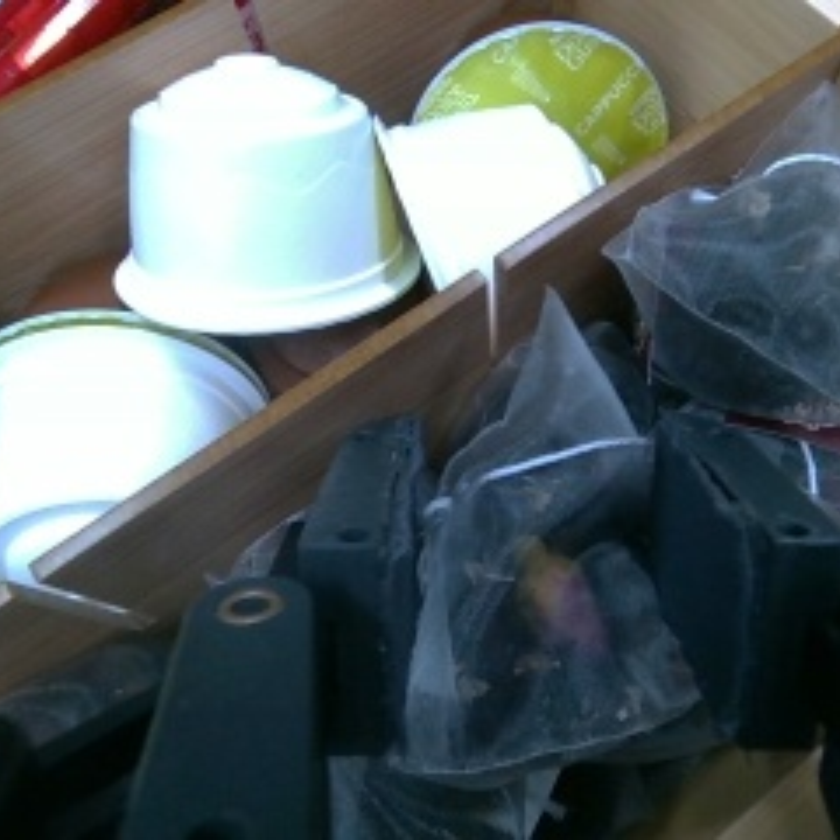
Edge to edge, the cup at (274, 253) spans 4.0 cm.
